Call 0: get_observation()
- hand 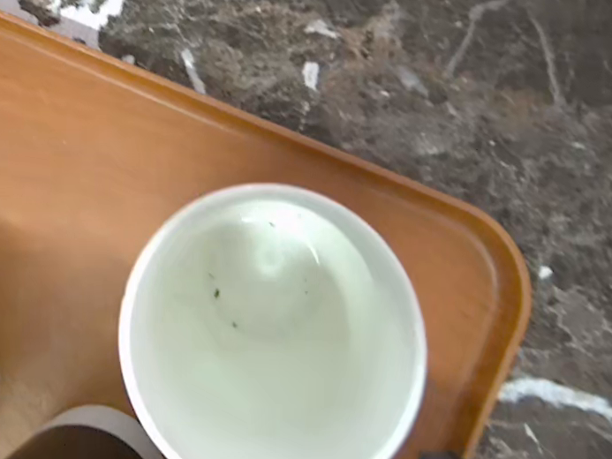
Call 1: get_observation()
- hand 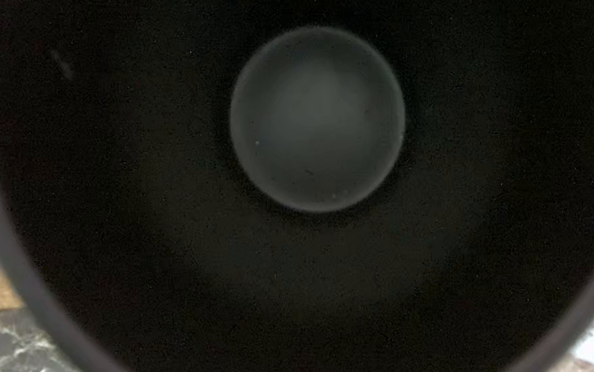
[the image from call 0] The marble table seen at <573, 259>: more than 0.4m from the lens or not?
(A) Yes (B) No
B
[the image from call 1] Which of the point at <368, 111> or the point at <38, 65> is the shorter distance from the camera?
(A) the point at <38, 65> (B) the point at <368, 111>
A
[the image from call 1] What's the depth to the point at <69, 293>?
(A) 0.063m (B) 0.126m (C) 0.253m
A
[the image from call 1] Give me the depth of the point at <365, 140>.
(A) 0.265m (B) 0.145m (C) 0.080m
B
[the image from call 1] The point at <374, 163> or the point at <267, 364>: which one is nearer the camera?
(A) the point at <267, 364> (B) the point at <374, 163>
A
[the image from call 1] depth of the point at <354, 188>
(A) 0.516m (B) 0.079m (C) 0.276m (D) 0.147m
D
